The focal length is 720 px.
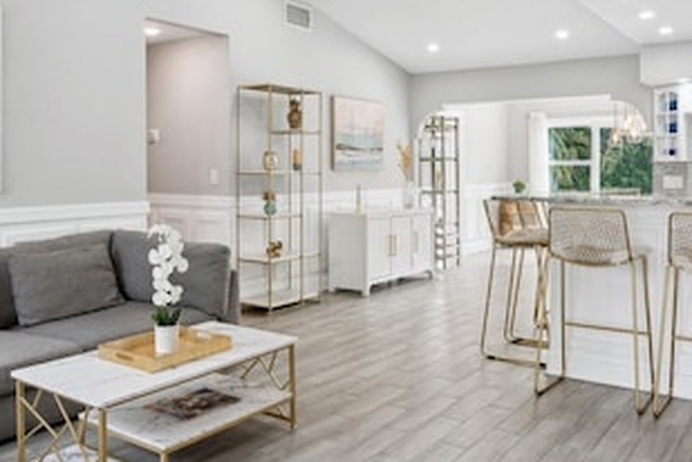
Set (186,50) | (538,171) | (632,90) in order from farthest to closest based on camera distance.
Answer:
(538,171), (632,90), (186,50)

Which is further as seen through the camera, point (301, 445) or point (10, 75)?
point (10, 75)

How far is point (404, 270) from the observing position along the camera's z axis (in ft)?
26.4

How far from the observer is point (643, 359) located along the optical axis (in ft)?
14.1

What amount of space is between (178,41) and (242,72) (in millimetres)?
745

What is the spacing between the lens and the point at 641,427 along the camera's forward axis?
374cm

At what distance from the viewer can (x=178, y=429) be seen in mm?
2991

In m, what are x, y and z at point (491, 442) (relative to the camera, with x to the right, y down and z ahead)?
(0.68, 0.99, 3.48)

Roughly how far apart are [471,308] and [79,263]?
3792mm

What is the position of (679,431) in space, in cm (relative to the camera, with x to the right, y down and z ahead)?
(162, 98, 369)

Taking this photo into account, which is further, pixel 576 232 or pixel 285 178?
pixel 285 178

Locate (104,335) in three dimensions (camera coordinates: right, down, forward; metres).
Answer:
(-1.28, 0.55, 3.74)

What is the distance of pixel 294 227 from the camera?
24.0 feet

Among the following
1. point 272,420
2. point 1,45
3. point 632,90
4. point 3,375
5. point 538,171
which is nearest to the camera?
point 3,375

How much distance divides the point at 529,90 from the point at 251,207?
3760 mm

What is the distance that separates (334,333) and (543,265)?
1746 mm

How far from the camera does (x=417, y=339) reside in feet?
18.1

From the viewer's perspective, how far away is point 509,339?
5.36 meters

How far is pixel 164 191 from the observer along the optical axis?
684 centimetres

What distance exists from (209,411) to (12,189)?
93.7 inches

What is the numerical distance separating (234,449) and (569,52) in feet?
20.7

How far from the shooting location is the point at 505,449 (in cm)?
341

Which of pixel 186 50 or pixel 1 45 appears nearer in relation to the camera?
pixel 1 45
